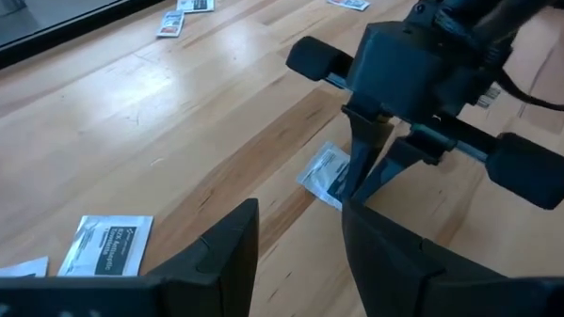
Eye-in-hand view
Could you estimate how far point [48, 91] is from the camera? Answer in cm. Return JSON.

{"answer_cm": 33.9}

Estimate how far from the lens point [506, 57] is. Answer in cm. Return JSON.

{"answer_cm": 18.2}

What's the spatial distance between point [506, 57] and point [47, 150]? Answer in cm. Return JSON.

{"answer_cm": 37.4}

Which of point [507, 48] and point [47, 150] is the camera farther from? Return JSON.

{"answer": "point [47, 150]"}

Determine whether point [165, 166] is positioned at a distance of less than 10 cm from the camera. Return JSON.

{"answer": false}

